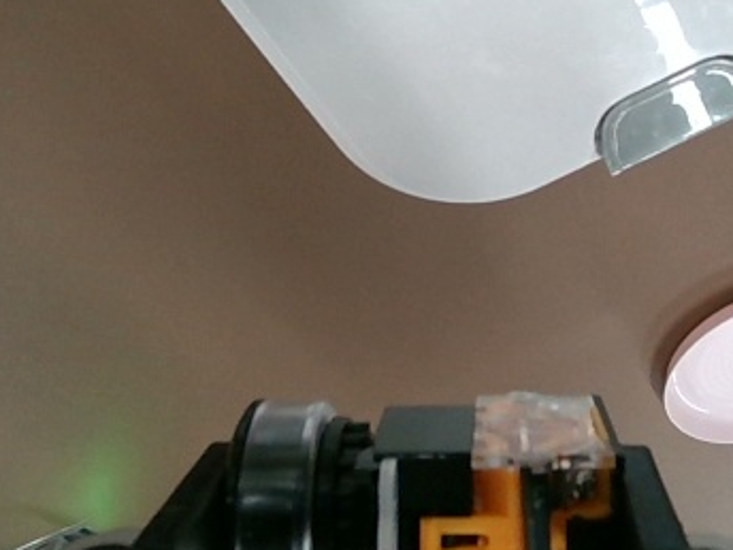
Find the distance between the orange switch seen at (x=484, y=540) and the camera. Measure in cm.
13.7 cm

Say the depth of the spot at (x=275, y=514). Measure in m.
0.139 m

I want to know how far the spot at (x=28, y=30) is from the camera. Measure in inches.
16.9 in

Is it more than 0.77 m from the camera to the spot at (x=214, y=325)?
no

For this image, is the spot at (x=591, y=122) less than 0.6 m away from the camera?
yes

